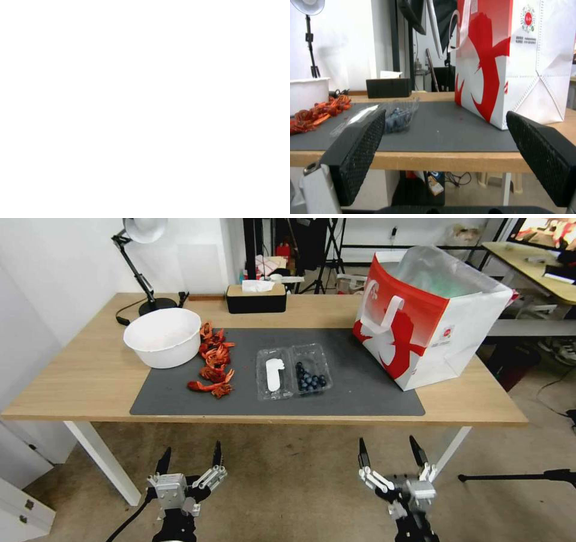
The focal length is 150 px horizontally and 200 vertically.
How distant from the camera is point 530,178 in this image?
4.746 ft

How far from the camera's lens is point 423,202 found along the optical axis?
1145mm

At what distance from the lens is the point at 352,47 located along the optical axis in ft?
2.932

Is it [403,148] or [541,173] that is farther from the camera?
[403,148]

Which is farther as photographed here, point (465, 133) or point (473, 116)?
point (473, 116)

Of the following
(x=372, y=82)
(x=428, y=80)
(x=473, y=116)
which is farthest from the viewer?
(x=428, y=80)

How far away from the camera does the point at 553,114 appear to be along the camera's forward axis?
36.9 centimetres

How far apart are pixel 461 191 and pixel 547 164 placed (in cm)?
139.3

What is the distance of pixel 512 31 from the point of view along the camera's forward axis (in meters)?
0.308

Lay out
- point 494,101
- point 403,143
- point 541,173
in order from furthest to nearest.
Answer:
point 494,101, point 403,143, point 541,173

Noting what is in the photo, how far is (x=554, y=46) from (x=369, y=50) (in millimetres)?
882

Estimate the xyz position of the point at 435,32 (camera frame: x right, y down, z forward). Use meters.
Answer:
(0.019, -0.518, 1.315)

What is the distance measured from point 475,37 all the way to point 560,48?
200 millimetres

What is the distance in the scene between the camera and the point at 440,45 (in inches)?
52.82

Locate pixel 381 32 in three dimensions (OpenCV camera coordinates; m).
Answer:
(-0.349, -0.386, 0.975)

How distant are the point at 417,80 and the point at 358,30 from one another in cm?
106.7

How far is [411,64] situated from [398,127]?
47.71 inches

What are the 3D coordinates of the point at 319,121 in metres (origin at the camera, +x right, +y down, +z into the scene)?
(-0.336, 0.027, 0.423)

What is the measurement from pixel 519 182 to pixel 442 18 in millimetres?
1320

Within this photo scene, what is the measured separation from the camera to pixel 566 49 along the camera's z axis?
34.6 cm

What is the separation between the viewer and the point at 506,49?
31.2cm

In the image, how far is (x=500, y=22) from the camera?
31.9cm

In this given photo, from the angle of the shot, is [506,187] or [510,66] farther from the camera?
[506,187]
